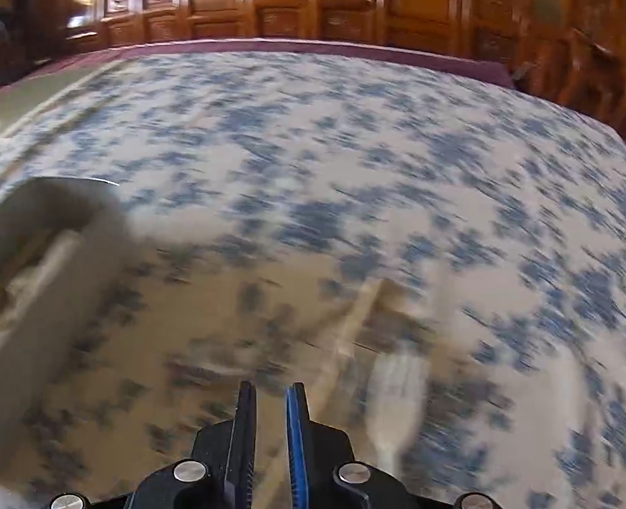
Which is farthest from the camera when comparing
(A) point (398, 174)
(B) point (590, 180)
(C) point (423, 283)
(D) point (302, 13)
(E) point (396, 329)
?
(D) point (302, 13)

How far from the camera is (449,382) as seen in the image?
20.1 cm

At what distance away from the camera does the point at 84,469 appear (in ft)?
0.51

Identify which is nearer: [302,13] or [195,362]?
[195,362]

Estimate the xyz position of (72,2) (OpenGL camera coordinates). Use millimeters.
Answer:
(-1044, 1212, -1300)

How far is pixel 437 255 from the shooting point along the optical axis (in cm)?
27.3

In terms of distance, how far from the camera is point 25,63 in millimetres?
1343

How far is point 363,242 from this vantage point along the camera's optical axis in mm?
281

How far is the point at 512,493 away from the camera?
15.3cm

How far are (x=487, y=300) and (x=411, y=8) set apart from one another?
1.15 metres

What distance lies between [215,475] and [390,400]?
5.31 inches

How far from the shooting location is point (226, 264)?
0.26 meters

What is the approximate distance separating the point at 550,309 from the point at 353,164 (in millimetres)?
211

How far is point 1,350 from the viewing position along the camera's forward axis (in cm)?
14.9

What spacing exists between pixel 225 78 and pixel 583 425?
59.4cm

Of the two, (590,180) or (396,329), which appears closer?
(396,329)

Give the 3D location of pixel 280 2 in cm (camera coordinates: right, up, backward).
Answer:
(-8.4, 86.1, -114.4)

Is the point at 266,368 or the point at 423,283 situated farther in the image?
the point at 423,283

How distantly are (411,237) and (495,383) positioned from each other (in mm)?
124

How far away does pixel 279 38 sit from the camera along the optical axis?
1196 mm

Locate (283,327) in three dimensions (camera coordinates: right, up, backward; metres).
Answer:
(-0.017, -0.042, -0.226)

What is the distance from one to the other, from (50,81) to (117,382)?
84.6 centimetres

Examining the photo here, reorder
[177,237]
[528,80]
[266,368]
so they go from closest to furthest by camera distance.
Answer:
[266,368] → [177,237] → [528,80]
